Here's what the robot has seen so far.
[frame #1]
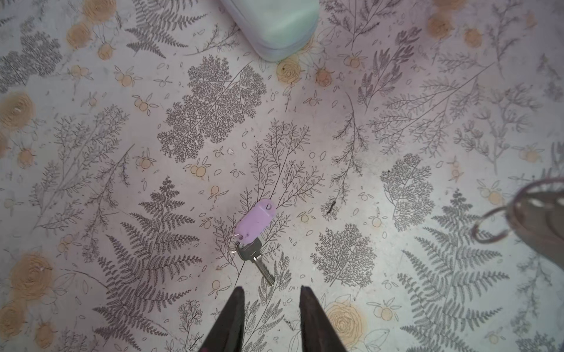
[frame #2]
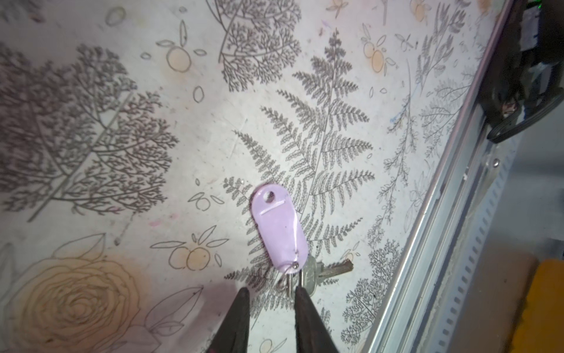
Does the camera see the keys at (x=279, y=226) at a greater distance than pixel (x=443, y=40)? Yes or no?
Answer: No.
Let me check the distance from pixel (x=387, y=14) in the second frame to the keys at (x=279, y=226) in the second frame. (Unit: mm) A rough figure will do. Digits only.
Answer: 148
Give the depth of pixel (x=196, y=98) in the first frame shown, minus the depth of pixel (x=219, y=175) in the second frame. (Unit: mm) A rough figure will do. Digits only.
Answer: 125
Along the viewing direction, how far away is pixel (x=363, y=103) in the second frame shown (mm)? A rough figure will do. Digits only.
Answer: 130
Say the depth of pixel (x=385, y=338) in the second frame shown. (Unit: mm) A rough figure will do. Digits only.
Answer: 167
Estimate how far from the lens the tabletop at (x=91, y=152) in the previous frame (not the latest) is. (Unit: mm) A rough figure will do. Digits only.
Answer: 214
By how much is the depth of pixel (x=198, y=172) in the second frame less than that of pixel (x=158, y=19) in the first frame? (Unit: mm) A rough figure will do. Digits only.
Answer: 142
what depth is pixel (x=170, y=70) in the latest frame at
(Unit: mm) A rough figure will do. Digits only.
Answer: 81
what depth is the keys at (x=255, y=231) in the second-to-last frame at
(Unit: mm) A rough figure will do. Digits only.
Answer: 196
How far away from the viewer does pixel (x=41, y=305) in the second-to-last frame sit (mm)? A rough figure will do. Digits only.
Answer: 196
